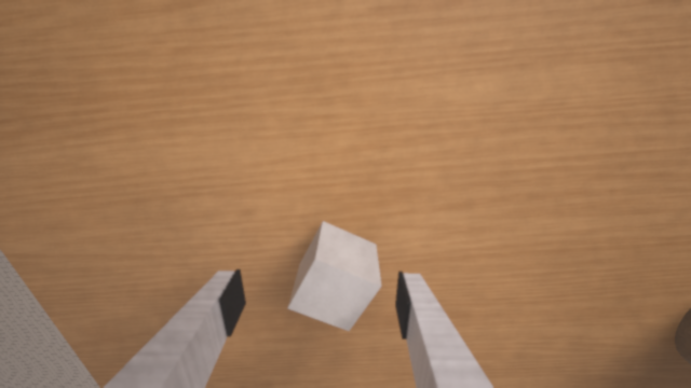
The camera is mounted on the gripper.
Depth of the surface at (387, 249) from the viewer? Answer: 12.3 centimetres, roughly.
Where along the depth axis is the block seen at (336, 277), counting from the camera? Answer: 9.7 centimetres, roughly.
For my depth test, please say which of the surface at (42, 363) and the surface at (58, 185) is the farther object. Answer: The farther one is the surface at (42, 363).
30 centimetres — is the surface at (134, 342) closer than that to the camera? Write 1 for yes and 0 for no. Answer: 1
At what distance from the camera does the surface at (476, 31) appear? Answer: Roughly 8.8 centimetres from the viewpoint.
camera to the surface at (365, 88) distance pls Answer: It's roughly 9.6 centimetres from the lens.
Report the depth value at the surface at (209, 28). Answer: I'd estimate 8.9 centimetres.
